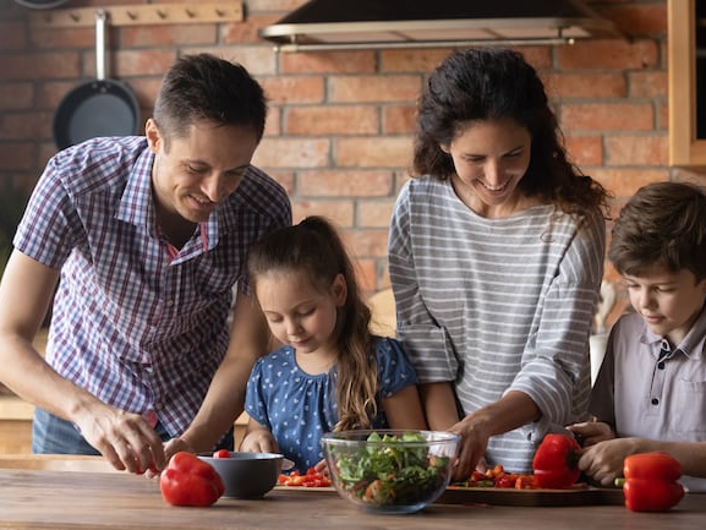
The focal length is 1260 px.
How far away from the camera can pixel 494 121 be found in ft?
6.44

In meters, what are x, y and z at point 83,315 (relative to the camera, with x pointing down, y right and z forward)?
(0.09, -0.50, 2.34)

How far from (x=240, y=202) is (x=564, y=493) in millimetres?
835

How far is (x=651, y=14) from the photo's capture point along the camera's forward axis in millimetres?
3556

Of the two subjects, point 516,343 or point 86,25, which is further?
point 86,25

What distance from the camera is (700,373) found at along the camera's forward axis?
2.01 meters

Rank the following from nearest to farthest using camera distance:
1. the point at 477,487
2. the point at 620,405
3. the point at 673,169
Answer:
1. the point at 477,487
2. the point at 620,405
3. the point at 673,169

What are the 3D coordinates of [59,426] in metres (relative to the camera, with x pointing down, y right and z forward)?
(0.30, -0.55, 2.39)

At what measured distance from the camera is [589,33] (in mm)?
3425

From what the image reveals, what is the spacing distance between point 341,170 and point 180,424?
5.03 feet

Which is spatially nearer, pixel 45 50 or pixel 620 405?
pixel 620 405

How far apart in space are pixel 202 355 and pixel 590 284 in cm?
77

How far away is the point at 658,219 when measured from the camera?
6.59ft

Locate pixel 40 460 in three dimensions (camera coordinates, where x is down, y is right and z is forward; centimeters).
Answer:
(35, -55, 226)

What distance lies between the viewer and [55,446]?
241 cm

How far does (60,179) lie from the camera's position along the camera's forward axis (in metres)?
2.14

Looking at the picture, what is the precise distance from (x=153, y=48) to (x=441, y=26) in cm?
105

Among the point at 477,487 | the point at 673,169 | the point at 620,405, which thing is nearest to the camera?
the point at 477,487

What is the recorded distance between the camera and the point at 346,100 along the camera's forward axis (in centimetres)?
373

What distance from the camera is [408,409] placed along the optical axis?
7.17ft

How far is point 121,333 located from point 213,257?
0.22 m

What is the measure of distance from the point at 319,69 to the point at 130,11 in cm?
62
